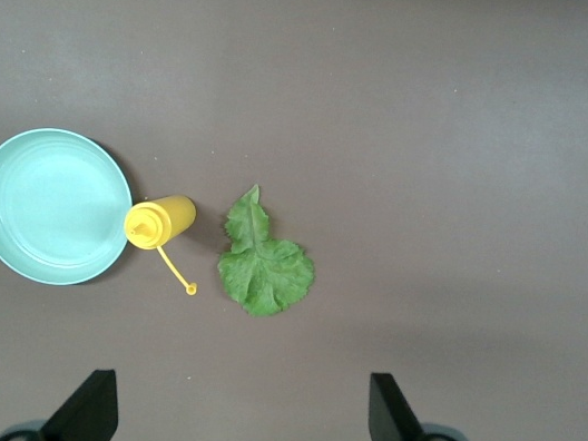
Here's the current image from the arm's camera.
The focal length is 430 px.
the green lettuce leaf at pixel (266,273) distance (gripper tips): 40.2 centimeters.
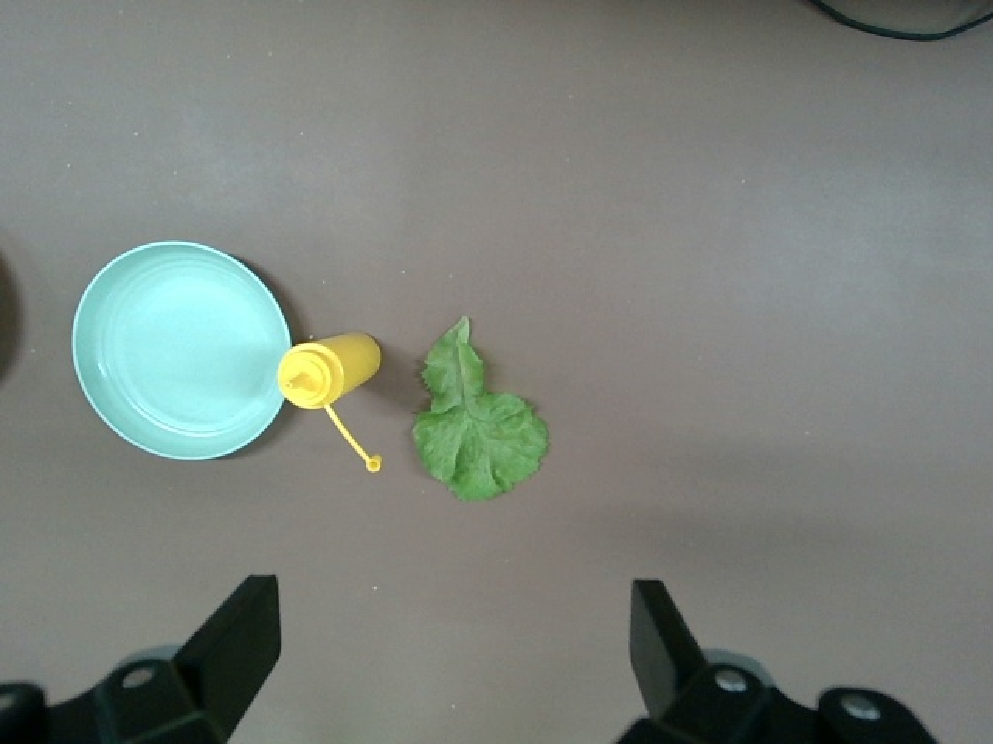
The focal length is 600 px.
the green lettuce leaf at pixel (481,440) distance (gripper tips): 39.7 centimeters.
